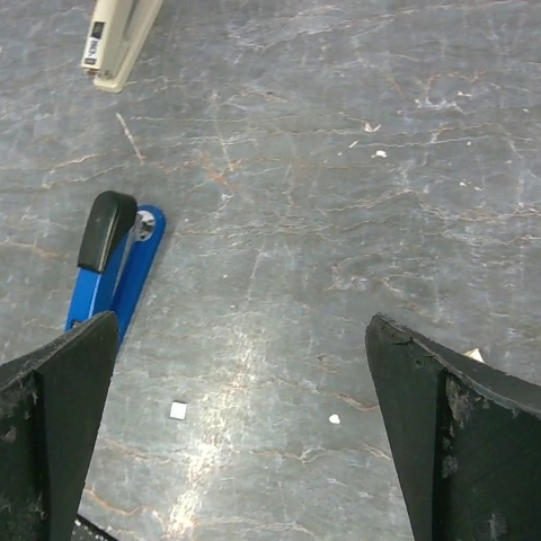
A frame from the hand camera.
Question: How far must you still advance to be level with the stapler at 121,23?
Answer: Approximately 14.4 inches.

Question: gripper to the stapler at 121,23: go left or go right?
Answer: Left.

